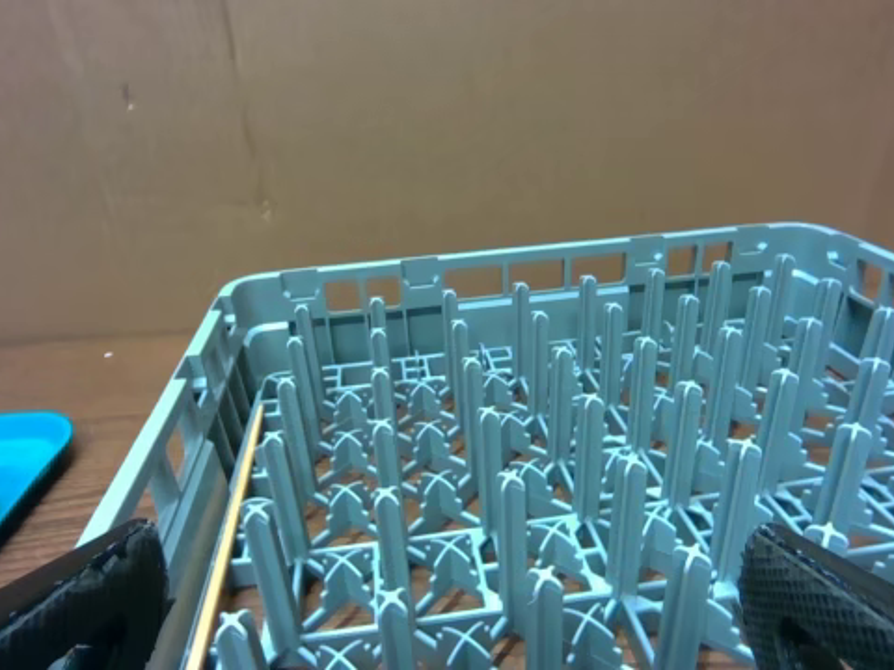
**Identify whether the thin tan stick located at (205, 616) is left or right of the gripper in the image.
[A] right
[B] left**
B

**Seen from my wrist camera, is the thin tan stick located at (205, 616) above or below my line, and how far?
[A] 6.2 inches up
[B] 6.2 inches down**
B

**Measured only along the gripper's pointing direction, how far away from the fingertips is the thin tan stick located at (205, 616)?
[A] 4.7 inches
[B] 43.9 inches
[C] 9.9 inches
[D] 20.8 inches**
A

